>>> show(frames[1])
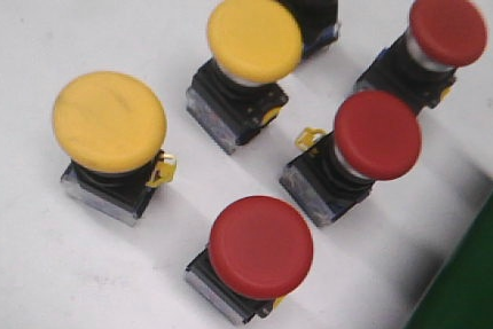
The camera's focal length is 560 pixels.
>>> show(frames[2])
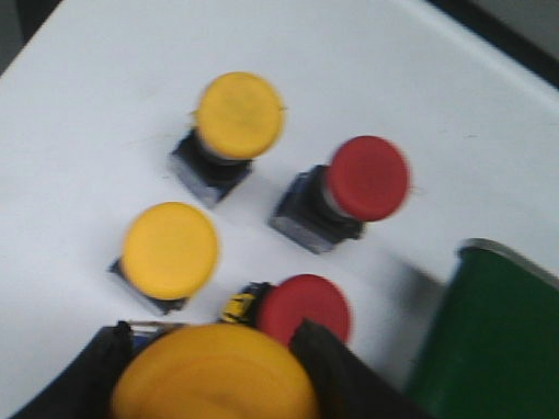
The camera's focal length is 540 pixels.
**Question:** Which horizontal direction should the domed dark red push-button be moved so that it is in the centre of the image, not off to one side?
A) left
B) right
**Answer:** A)

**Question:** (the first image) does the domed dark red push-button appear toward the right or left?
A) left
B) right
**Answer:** B)

